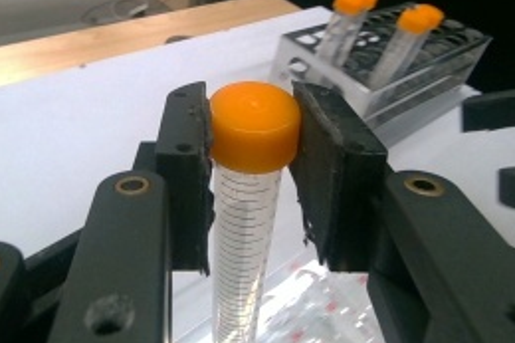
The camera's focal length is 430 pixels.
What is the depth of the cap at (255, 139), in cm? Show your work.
Physical size: about 2.2 cm
Endpoints: (255, 82), (255, 173)
Apparent size = 173 - 82 = 91 px
Depth = focal length * physical size / apparent size = 430 * 2.2 / 91 = 10.4 cm
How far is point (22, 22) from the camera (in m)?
1.852
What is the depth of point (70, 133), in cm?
35.9
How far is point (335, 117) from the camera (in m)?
0.089
